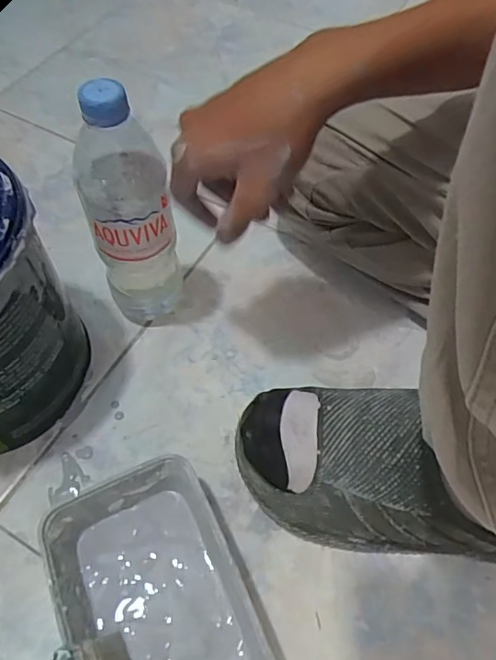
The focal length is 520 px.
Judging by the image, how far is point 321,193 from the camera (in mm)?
446

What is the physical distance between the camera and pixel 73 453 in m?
0.449

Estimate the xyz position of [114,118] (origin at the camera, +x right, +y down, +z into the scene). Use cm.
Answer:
(-8.7, -13.8, 33.6)

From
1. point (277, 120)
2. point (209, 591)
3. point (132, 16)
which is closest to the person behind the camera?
point (277, 120)

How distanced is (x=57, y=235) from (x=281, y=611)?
0.436m

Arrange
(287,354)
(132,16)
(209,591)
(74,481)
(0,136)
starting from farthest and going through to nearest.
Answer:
(132,16) → (0,136) → (287,354) → (74,481) → (209,591)

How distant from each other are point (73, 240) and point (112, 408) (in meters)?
0.207

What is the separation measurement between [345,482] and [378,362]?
0.155 metres

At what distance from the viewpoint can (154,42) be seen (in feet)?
2.510

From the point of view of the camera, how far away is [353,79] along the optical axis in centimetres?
28.9

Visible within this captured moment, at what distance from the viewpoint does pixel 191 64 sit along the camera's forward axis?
29.09 inches

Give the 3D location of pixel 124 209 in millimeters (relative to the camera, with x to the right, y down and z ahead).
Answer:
(-91, -88, 378)

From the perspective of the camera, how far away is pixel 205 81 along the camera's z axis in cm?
74.1

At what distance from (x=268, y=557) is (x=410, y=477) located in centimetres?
13.0

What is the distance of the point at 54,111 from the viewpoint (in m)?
0.671

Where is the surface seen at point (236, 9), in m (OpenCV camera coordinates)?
(-0.018, -0.513, 0.825)

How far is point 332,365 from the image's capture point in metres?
0.498

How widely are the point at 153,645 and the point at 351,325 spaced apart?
32.5cm

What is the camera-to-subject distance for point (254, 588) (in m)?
0.394

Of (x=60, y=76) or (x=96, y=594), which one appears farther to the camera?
(x=60, y=76)

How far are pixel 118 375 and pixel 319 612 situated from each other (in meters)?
0.262

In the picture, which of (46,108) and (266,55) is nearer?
(46,108)
